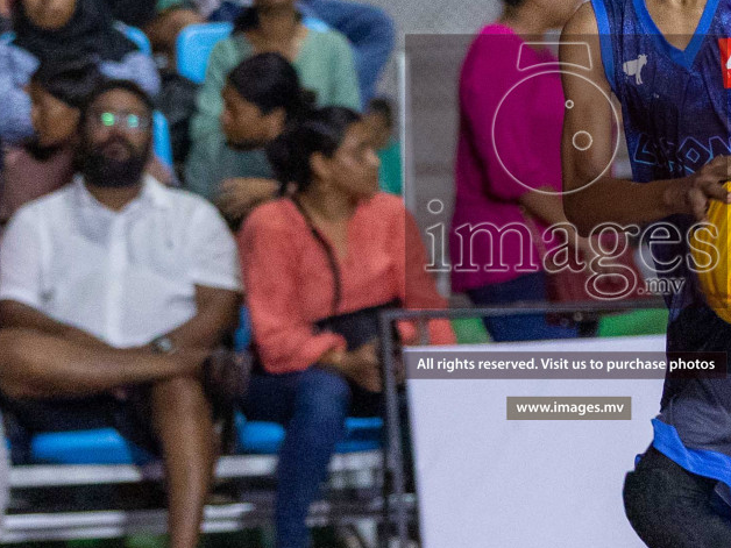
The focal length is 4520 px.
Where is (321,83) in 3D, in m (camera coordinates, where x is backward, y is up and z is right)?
(-18.99, 0.80, -0.18)

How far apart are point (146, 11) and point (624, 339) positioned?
6509mm

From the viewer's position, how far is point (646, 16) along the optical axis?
31.4ft

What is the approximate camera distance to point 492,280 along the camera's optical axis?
1690 centimetres

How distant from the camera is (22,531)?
652 inches

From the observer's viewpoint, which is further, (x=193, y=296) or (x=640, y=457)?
(x=193, y=296)

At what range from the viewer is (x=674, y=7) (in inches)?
375

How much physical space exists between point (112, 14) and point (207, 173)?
2.46 m

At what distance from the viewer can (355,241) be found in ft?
55.4

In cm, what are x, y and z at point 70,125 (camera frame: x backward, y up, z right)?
(-1777, 58, -115)

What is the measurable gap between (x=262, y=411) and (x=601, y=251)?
1700 mm

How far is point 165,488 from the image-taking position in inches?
652

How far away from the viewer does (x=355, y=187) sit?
55.3ft

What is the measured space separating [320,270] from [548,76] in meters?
1.11

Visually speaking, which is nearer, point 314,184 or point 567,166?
point 567,166

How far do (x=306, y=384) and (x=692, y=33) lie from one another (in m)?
7.12

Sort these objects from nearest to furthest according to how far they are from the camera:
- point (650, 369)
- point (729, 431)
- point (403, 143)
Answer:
point (729, 431), point (650, 369), point (403, 143)

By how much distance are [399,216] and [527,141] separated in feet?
2.76

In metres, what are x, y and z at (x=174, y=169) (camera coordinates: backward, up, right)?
(-20.01, 0.46, -0.84)

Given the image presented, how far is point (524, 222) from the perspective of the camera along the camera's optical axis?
665 inches

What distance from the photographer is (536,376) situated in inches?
625

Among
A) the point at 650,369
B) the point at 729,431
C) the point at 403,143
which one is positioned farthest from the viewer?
the point at 403,143

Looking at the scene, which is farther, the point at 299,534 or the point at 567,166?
the point at 299,534
